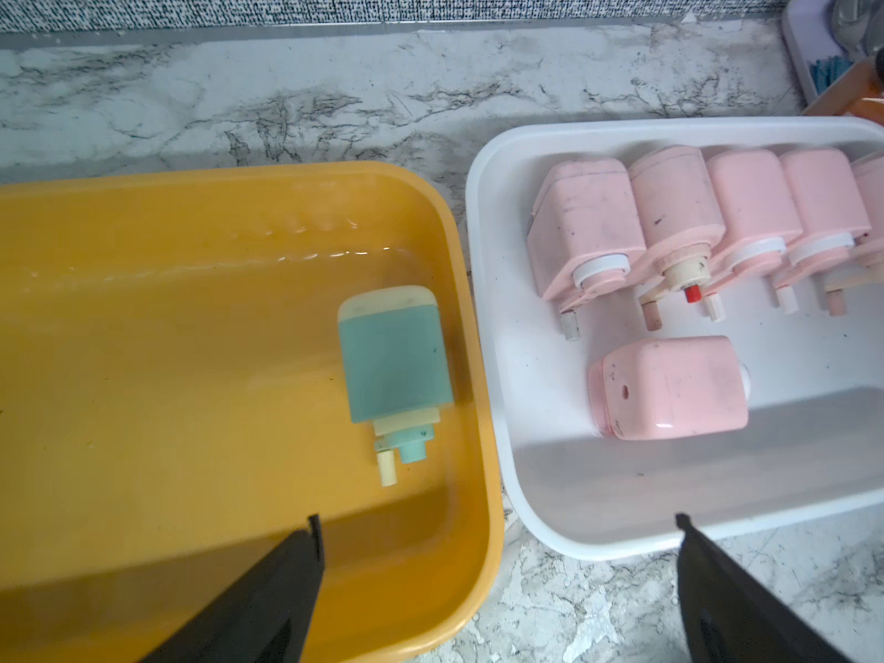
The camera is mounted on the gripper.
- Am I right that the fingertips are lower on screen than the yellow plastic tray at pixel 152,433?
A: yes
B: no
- A
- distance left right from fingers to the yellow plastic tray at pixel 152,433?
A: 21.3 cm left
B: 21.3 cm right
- A
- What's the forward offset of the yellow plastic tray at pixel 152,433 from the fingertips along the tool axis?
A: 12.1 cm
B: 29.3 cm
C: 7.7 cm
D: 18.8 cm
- A
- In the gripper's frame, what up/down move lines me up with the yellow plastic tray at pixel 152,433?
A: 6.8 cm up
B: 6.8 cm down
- B
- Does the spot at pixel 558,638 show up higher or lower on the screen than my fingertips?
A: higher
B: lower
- B
